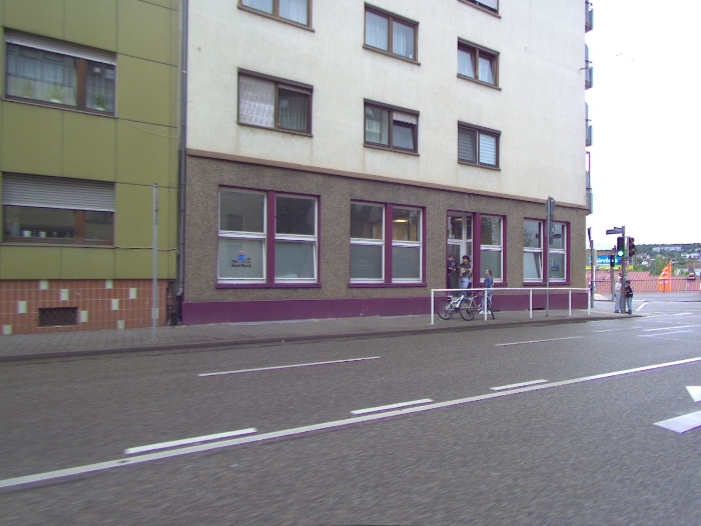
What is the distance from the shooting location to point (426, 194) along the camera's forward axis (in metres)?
15.2

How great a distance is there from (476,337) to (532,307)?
818 centimetres

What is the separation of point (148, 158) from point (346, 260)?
6.10 metres

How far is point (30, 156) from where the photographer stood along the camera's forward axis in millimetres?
10044

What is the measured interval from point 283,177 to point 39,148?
5.70m

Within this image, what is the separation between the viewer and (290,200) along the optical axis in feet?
49.6

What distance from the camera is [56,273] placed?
33.7ft

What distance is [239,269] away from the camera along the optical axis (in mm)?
12411

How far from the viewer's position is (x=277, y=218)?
697 inches

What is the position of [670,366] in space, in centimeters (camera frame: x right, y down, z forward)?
(500, 155, 646)

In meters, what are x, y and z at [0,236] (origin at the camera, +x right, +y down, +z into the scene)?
(-7.74, -0.56, 10.02)

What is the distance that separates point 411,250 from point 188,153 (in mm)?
7724

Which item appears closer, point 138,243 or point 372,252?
point 138,243

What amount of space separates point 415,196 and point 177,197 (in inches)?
300

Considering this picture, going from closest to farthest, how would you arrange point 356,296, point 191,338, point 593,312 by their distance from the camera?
point 191,338 < point 356,296 < point 593,312

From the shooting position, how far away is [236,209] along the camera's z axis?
1696 cm

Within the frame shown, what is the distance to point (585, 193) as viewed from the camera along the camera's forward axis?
20777 millimetres

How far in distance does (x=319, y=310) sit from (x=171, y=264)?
4.30 meters

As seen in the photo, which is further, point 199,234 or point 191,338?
point 199,234

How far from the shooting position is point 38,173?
10289mm

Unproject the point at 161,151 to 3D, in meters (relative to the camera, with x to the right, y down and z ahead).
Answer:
(-4.77, -2.73, 11.26)

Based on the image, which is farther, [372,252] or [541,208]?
[541,208]

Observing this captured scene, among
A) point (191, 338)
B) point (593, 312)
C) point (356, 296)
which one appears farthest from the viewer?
point (593, 312)
